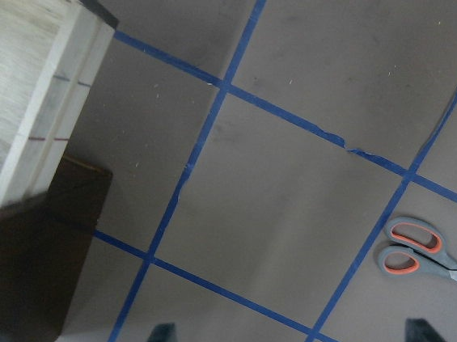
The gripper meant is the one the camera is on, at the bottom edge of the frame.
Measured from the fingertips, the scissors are 352 millimeters away.
